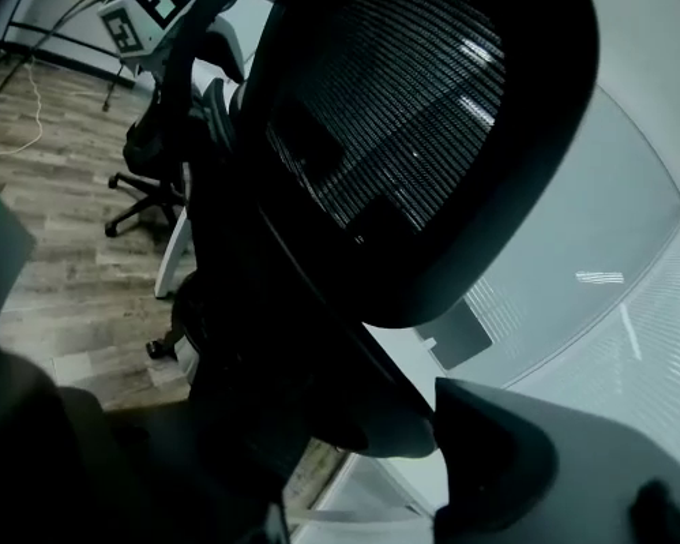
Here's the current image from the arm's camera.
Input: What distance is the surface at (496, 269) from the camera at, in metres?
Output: Its depth is about 0.692 m.
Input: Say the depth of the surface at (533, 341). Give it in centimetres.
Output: Looks like 60.9 cm.
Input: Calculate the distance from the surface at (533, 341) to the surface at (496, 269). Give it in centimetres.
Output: About 36.1 cm, straight-line.
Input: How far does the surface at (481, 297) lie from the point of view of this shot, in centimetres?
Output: Maybe 72.3 cm.
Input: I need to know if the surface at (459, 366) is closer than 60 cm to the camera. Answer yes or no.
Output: No.
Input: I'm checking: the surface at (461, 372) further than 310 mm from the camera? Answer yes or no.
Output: Yes.
